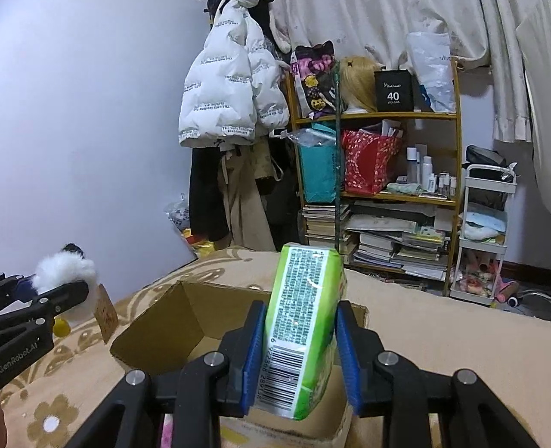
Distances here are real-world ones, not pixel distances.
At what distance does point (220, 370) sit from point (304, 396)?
0.039 metres

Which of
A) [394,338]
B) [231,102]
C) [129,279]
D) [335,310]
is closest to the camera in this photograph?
[335,310]

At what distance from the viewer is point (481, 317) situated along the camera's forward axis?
316mm

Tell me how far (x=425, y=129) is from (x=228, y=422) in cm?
126.5

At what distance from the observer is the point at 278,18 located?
1082 mm

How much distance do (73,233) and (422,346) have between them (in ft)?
4.436

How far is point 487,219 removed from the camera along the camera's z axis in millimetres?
763

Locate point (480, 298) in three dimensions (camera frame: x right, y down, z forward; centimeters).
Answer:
(80.8, 28.8, 79.5)

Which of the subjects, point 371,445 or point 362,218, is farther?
point 362,218

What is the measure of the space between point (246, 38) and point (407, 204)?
3.290 feet

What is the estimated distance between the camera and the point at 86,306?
0.169m

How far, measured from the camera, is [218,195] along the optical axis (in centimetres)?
121.6

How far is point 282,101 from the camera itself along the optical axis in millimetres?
1036

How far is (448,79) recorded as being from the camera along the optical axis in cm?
69.1

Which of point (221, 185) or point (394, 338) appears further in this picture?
point (221, 185)

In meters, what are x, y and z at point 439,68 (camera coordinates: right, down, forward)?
(0.565, -0.575, 0.698)

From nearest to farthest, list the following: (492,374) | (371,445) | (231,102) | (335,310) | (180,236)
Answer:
1. (335,310)
2. (371,445)
3. (492,374)
4. (231,102)
5. (180,236)

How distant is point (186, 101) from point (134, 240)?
28.52 inches

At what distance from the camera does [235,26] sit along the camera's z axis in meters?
0.897

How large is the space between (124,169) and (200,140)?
0.503 metres

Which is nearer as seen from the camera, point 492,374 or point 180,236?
point 492,374

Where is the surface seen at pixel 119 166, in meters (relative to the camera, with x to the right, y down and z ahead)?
(-0.768, -0.288, 1.123)

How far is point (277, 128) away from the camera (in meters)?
1.071
